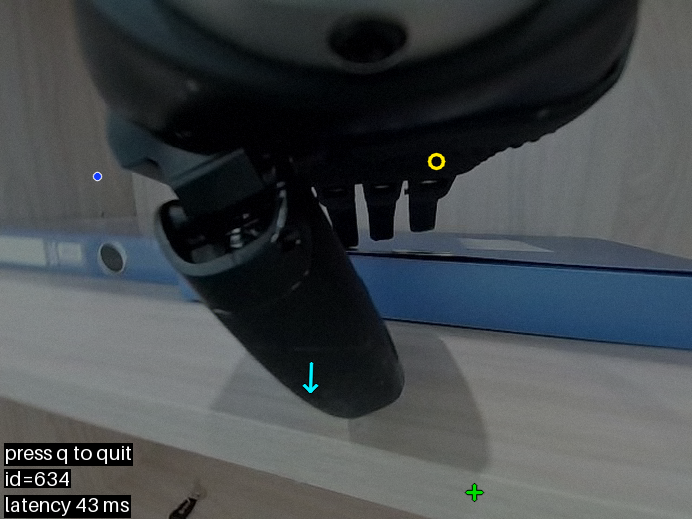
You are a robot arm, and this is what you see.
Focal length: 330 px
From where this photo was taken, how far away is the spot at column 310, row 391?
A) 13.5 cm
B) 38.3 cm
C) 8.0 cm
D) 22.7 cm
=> C)
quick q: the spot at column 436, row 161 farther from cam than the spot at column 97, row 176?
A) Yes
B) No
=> B)
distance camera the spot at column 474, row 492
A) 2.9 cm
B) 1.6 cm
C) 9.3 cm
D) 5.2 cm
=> C)
